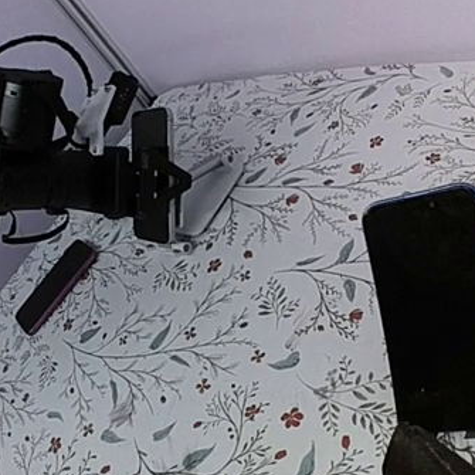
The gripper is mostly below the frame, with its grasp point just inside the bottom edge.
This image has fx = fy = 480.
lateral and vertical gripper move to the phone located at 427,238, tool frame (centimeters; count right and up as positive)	(13, -2)
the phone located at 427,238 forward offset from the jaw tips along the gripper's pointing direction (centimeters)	15
